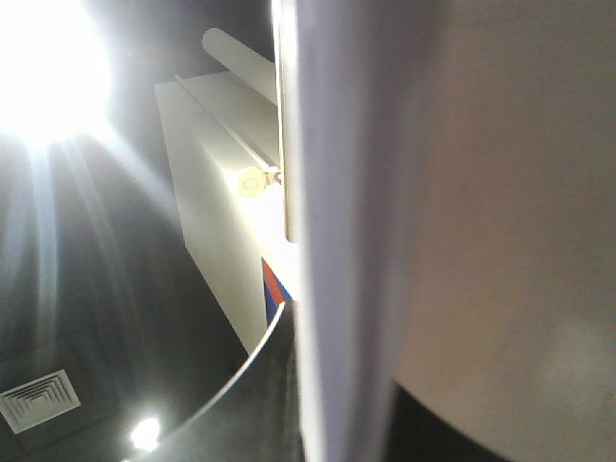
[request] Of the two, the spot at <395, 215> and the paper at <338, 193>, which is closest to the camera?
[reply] the paper at <338, 193>
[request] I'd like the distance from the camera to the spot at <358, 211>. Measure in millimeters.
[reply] ~99 millimeters
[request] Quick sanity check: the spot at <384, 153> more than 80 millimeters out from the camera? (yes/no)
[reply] yes
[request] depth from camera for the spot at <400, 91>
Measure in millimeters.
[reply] ~130 millimeters
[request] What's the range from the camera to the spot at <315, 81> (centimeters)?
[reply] ~7.7 centimeters
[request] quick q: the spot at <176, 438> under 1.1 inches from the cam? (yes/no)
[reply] no
